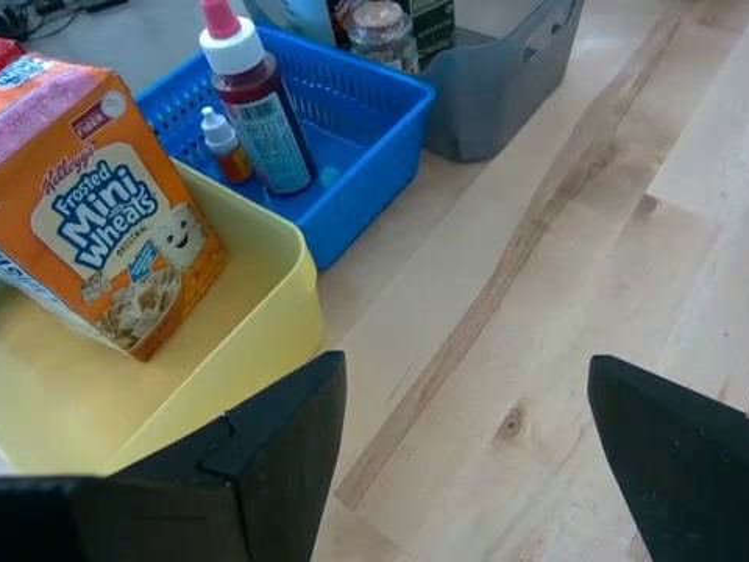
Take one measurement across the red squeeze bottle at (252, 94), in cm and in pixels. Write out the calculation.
Real size ≈ 3.1 cm
Edge pixels: (224, 105), (281, 84)
Size in the image = √((281 - 224)² + (105 - 84)²) = 61 px
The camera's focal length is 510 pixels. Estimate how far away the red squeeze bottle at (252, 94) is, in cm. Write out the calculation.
Depth = focal length × real size / size in the image = 510 × 3.1 / 61 = 25.9 cm
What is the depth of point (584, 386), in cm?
22.8
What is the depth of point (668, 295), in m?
0.25
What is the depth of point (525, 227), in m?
0.28
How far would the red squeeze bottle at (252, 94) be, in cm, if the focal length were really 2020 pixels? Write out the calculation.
Depth = focal length × real size / size in the image = 2020 × 3.1 / 61 = 102.7 cm
